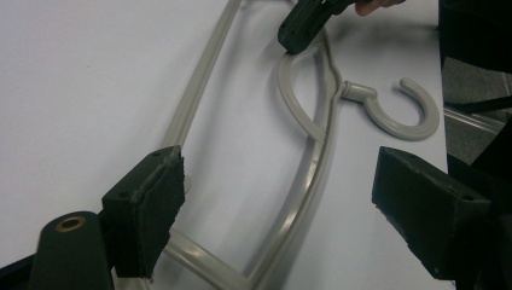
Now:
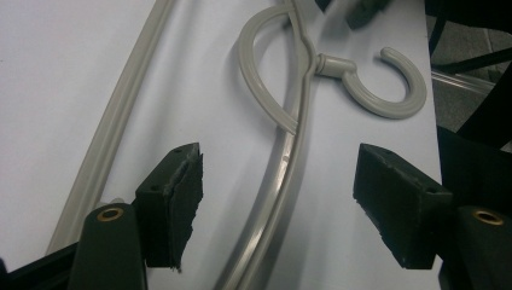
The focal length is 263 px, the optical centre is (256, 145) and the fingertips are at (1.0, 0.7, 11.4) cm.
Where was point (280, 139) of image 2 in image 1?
[310, 147]
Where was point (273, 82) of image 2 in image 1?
[305, 102]
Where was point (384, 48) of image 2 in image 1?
[403, 79]
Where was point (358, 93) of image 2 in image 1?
[377, 116]
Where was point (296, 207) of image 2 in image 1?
[320, 205]
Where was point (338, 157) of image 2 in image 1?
[359, 166]
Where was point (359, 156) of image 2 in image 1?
[379, 161]
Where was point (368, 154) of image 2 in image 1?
[391, 157]
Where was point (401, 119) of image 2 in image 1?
[415, 140]
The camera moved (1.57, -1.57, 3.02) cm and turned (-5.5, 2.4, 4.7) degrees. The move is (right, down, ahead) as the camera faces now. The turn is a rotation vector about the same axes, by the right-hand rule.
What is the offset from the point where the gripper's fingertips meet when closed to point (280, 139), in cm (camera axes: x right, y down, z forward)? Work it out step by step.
Same point in image 1: (310, 147)
Lens distortion: small
Without the rotation = (310, 147) rotated by (5.5, -2.4, -4.7) degrees = (298, 118)
Disparity in y = 118 - 139 = -21 px
Pixels from centre = 118 - 145 = -27 px
Depth = (focal length × move down - pixels from centre × move ahead) / disparity = (263 × (-1.57) - (-27) × 3.02) / (-21) = (-412.91 - (-81.54)) / (-21) = -331.37 / (-21) = 15.8 cm
Right of the camera = (x - centre x) × depth / focal length = (280 - 256) × 15.8 / 263 = 1.4 cm
Down from the camera = (y - centre y) × depth / focal length = (139 - 145) × 15.8 / 263 = -0.4 cm
From the fingertips = (right, down, depth) - fingertips = (1.4, -0.4, 15.8) - (1.0, 0.7, 11.4) = (0.4, -1.1, 4.4) cm
Between the fingers? no
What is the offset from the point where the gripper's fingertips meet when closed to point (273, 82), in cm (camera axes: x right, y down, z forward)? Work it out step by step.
Same point in image 1: (305, 102)
Lens distortion: small
Without the rotation = (305, 102) rotated by (5.5, -2.4, -4.7) degrees = (290, 72)
Disparity in x = 290 - 273 = 17 px
Pixels from centre = 290 - 256 = 34 px
Depth = (focal length × move right - pixels from centre × move ahead) / disparity = (263 × 1.57 - 34 × 3.02) / 17 = (412.91 - 102.68) / 17 = 310.23 / 17 = 18.2 cm
Right of the camera = (x - centre x) × depth / focal length = (273 - 256) × 18.2 / 263 = 1.2 cm
Down from the camera = (y - centre y) × depth / focal length = (82 - 145) × 18.2 / 263 = -4.4 cm
From the fingertips = (right, down, depth) - fingertips = (1.2, -4.4, 18.2) - (1.0, 0.7, 11.4) = (0.2, -5.1, 6.8) cm
Between the fingers? no
